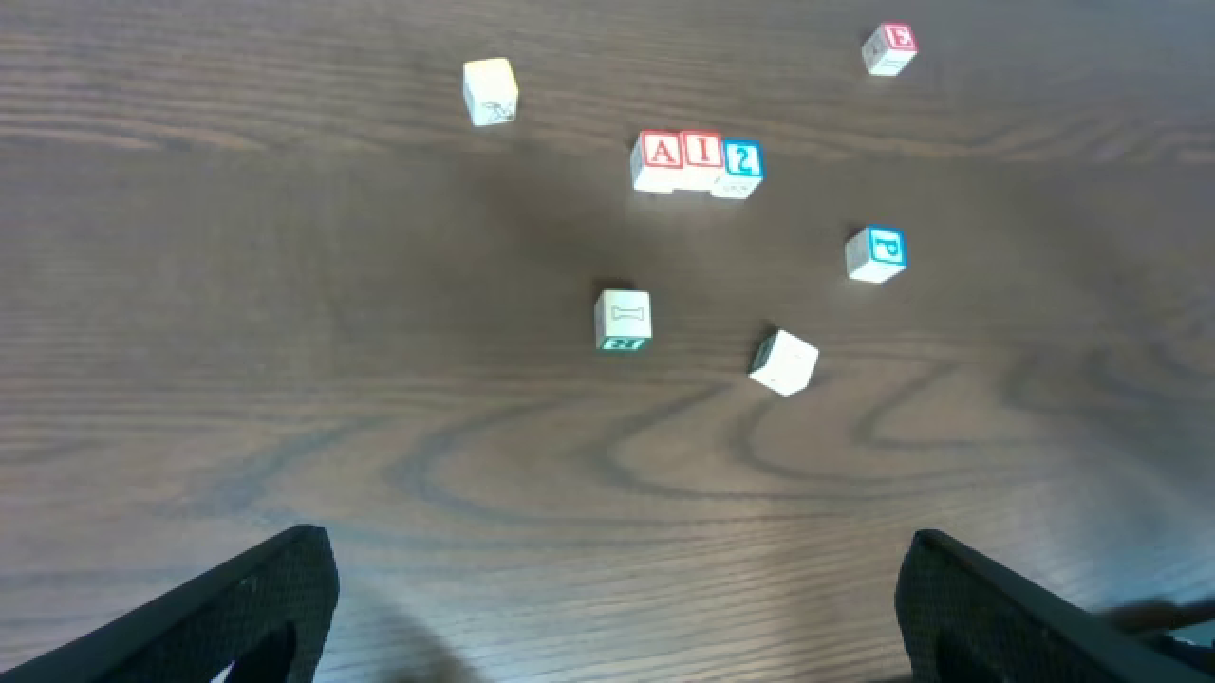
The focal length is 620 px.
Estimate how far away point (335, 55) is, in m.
0.42
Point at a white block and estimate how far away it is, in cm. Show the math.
Location: (887, 50)
Endpoints: (862, 49), (915, 49)
Apparent span = 915 − 862 = 53 px
Physical span ≈ 4.3 cm
Distance = focal length × physical span ÷ apparent span = 620 × 4.3 ÷ 53 = 50.3 cm
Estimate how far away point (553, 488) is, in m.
0.37
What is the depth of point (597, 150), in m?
0.45
